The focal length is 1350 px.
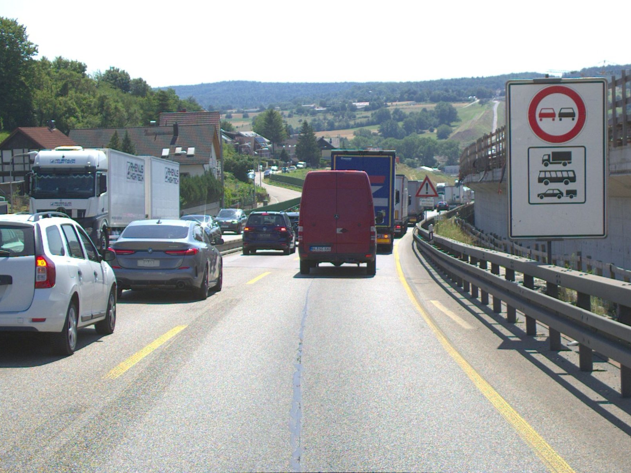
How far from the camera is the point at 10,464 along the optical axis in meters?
8.33

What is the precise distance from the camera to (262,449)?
29.8 ft

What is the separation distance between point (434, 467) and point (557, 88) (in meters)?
9.34

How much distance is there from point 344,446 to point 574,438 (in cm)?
166

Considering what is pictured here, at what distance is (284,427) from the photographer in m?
9.88

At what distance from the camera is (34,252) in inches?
527

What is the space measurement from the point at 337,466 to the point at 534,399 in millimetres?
3653

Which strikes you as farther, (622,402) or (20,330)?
(20,330)

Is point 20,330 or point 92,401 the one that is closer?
point 92,401

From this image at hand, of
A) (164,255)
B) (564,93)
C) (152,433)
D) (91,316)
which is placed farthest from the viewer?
(164,255)

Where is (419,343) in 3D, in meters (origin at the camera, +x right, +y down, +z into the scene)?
(1.28, 1.30, 16.58)

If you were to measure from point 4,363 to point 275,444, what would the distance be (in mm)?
5606

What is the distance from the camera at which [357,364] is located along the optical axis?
14306mm

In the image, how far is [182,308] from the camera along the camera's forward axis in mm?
22013

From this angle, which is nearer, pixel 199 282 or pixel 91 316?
pixel 91 316

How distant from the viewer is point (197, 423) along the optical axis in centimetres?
1018

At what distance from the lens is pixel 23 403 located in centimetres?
1109

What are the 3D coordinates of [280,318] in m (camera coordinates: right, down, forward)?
(-0.53, 1.22, 20.25)

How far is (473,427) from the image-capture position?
998cm

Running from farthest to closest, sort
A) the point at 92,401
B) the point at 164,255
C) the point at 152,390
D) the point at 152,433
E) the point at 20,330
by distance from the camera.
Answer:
1. the point at 164,255
2. the point at 20,330
3. the point at 152,390
4. the point at 92,401
5. the point at 152,433

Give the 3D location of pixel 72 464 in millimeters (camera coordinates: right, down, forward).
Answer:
(-1509, 1412, 8420)

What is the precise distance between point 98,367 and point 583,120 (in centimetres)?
688

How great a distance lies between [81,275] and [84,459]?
19.8 ft
